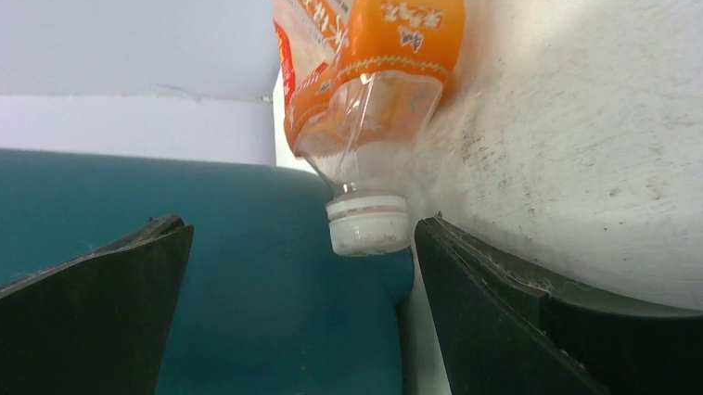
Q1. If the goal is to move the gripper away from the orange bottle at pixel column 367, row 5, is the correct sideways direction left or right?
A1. Left

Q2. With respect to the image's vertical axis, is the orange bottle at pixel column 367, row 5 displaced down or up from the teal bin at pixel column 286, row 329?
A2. Up

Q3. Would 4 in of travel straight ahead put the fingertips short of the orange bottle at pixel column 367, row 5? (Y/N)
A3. N

